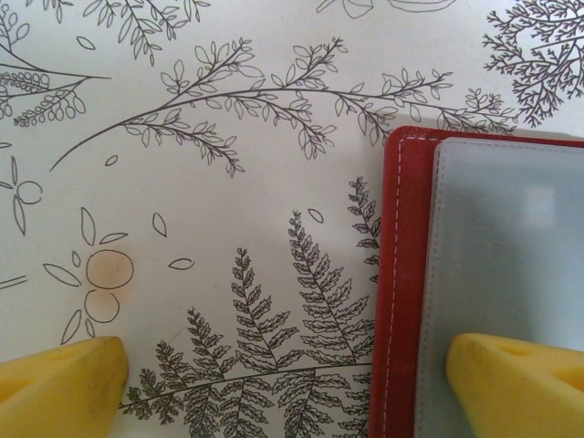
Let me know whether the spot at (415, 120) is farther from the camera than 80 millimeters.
yes
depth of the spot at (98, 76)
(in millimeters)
approx. 98 millimeters
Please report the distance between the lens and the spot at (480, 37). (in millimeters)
approx. 102 millimeters
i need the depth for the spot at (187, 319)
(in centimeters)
approx. 9.7 centimeters
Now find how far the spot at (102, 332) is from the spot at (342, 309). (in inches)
approx. 2.6 inches
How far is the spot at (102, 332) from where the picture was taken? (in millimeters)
approx. 96 millimeters
